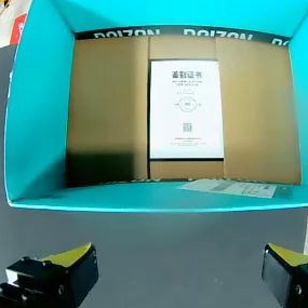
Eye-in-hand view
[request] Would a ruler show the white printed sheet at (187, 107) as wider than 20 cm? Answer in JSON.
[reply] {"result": false}
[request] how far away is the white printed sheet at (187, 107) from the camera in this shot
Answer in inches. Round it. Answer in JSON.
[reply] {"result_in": 14}
